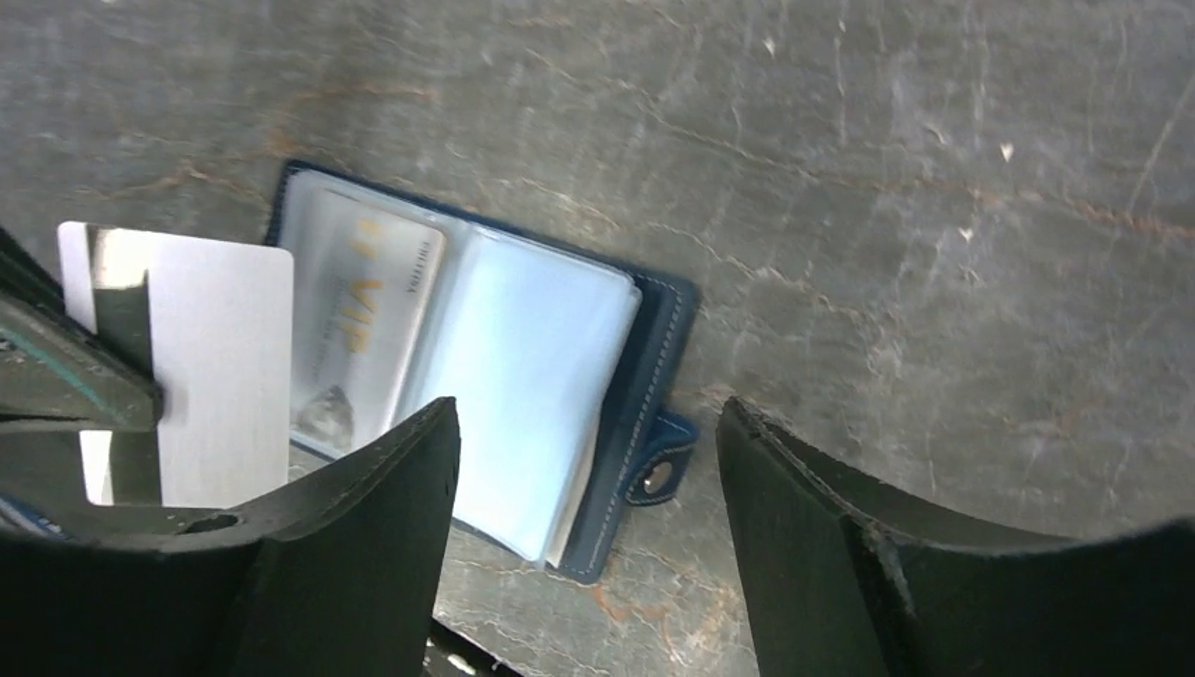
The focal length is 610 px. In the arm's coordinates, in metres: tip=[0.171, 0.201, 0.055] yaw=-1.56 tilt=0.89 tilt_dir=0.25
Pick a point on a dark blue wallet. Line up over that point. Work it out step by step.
Dark blue wallet: pixel (644, 436)
Going straight down, the gripper lands at: (624, 391)
Offset right in the image ≈ 0.005 m
Offset up in the image ≈ -0.014 m
Image right, in the arm's axes = (cos(yaw), sin(yaw)) = (cos(-1.56), sin(-1.56)) = (0.011, -1.000)
Image up, in the arm's axes = (-sin(yaw), cos(yaw)) = (1.000, 0.011)
Move = offset right × image right + offset up × image up = 0.005 × (0.011, -1.000) + (-0.014) × (1.000, 0.011) = (-0.014, -0.005) m
Goal = tip + move = (0.171, 0.201) + (-0.014, -0.005) = (0.157, 0.196) m
Distance to move = √((-0.014)² + (-0.005)²) = 0.015 m
Lined up already (within 0.02 m)? 0.015 < 0.02, so yes
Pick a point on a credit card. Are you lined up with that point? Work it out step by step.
Credit card: pixel (367, 253)
Going straight down, the gripper lands at: (624, 391)
Offset right in the image ≈ -0.090 m
Offset up in the image ≈ 0.045 m
Image right, in the arm's axes = (cos(yaw), sin(yaw)) = (cos(-1.56), sin(-1.56)) = (0.011, -1.000)
Image up, in the arm's axes = (-sin(yaw), cos(yaw)) = (1.000, 0.011)
Move = offset right × image right + offset up × image up = -0.090 × (0.011, -1.000) + 0.045 × (1.000, 0.011) = (0.044, 0.090) m
Goal = tip + move = (0.171, 0.201) + (0.044, 0.090) = (0.215, 0.291) m
Distance to move = √(0.044² + 0.090²) = 0.100 m
Lined up (within 0.02 m)? 0.100 ≥ 0.02, so no
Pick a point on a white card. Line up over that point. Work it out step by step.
White card: pixel (185, 299)
Going straight down, the gripper lands at: (624, 391)
Offset right in the image ≈ -0.110 m
Offset up in the image ≈ 0.027 m
Image right, in the arm's axes = (cos(yaw), sin(yaw)) = (cos(-1.56), sin(-1.56)) = (0.011, -1.000)
Image up, in the arm's axes = (-sin(yaw), cos(yaw)) = (1.000, 0.011)
Move = offset right × image right + offset up × image up = -0.110 × (0.011, -1.000) + 0.027 × (1.000, 0.011) = (0.026, 0.110) m
Goal = tip + move = (0.171, 0.201) + (0.026, 0.110) = (0.197, 0.311) m
Distance to move = √(0.026² + 0.110²) = 0.113 m
Lined up already (within 0.02 m)? 0.113 ≥ 0.02, so no
